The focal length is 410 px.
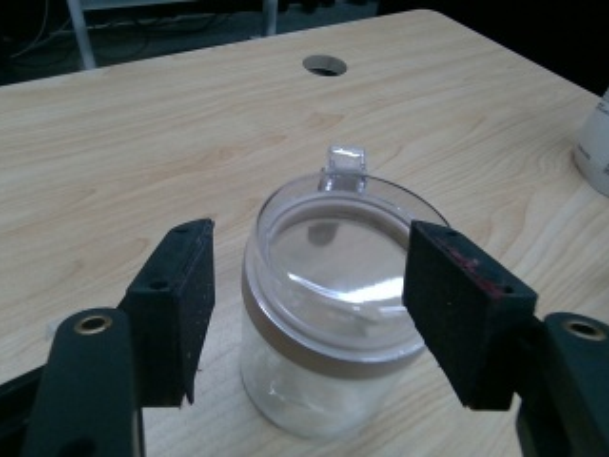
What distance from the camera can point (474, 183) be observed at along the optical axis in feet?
1.156

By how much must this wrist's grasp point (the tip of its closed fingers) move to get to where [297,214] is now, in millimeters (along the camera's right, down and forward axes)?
(-3, -13, 45)

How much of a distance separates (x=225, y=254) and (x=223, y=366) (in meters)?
0.076

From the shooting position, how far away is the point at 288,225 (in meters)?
0.156

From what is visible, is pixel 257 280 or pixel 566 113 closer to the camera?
pixel 257 280

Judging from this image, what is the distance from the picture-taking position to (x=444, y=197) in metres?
0.336

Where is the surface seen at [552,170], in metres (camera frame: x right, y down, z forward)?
(0.216, -0.051, 0.379)

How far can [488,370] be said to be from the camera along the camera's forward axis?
2.96 inches

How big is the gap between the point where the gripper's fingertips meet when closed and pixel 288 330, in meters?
0.041

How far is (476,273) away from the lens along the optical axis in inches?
3.11

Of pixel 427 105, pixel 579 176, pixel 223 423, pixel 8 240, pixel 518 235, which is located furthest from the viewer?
pixel 427 105

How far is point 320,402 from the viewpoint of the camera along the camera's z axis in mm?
172

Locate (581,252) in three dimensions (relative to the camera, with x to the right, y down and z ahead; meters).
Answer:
(0.200, 0.017, 0.315)

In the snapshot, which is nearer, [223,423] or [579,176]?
[223,423]

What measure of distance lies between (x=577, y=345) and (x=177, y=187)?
0.914 feet

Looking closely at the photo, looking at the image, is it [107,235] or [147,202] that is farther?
[147,202]

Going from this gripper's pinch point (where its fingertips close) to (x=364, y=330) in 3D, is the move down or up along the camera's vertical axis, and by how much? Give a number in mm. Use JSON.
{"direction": "down", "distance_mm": 26}

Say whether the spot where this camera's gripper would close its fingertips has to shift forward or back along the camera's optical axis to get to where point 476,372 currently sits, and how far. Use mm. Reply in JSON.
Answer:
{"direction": "back", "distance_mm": 38}

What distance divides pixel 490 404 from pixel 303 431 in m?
0.141

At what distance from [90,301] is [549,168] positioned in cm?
38.4

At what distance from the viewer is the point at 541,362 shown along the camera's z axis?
67 mm

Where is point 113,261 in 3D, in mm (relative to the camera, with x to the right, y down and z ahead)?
(-121, 21, 253)

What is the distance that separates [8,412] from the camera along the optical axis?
0.058m

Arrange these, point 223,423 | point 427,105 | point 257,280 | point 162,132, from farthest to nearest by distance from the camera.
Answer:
point 427,105 → point 162,132 → point 223,423 → point 257,280

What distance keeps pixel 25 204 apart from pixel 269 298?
8.85 inches

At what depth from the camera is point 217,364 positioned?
0.721 feet

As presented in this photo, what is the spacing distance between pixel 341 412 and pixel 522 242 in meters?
0.207
